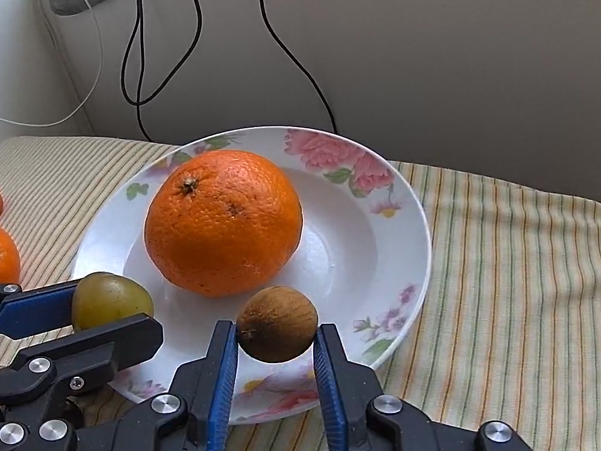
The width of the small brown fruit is 1.0in.
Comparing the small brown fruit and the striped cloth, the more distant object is the striped cloth.
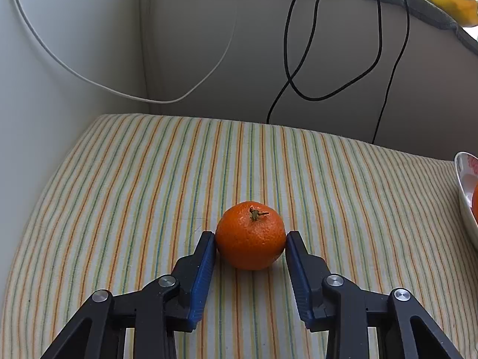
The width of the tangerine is 1.4in.
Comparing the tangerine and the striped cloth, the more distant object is the striped cloth.
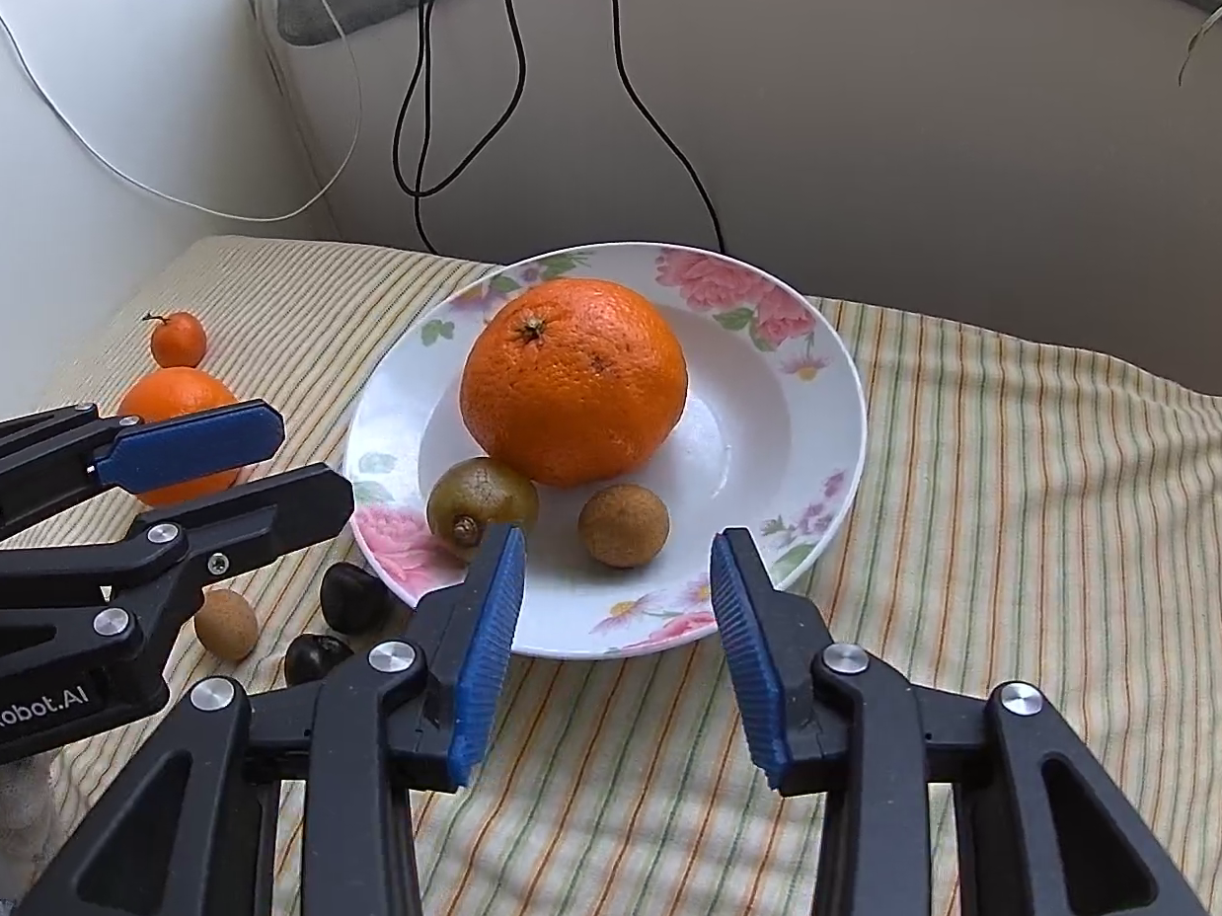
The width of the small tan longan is 1.1in.
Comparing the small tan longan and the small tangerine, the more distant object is the small tangerine.
